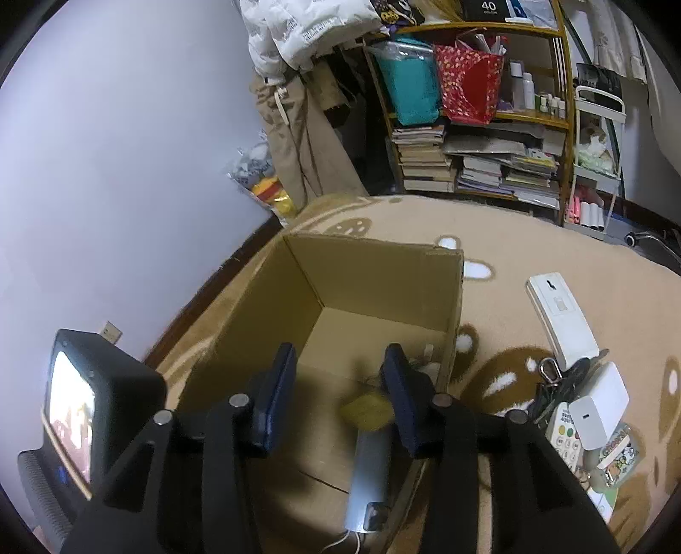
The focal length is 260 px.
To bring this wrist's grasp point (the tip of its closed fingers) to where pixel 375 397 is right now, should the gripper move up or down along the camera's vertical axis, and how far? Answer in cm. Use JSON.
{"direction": "down", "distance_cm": 5.9}

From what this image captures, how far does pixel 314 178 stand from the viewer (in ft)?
3.268

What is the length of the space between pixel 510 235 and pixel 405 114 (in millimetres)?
675

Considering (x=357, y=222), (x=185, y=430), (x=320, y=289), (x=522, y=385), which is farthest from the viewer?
(x=357, y=222)

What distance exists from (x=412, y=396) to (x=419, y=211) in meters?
0.344

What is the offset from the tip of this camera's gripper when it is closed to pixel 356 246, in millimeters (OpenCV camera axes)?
(11, -62, 58)

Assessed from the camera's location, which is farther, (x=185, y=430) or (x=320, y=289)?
(x=320, y=289)

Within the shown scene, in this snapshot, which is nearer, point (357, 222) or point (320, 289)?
point (320, 289)

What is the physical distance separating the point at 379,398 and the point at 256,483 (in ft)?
0.467

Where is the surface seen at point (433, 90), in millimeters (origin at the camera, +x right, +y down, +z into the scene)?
(294, -600, 618)

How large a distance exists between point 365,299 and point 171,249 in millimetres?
993

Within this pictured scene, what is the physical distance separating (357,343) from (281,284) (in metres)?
0.093

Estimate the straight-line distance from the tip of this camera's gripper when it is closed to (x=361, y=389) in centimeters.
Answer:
10.8

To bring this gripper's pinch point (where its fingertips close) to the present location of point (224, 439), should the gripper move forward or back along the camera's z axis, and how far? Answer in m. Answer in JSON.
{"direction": "back", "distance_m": 0.071}

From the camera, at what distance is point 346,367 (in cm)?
23.6

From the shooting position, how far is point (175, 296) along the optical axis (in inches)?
38.50

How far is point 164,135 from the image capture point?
733mm

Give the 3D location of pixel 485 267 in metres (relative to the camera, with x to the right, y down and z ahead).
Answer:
(0.165, -0.017, 0.263)

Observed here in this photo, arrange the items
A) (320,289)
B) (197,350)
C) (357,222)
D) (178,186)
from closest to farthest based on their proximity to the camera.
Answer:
(320,289) < (197,350) < (357,222) < (178,186)

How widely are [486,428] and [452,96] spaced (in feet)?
2.722

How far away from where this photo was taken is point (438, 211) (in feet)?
1.178

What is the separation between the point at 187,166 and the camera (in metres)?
0.853

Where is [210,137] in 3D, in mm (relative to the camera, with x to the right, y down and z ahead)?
(-534, -603, 876)

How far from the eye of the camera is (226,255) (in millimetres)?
1128

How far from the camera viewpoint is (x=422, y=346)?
0.227 meters

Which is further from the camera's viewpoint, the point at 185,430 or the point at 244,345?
the point at 244,345

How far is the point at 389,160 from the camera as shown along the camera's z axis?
3.124 ft
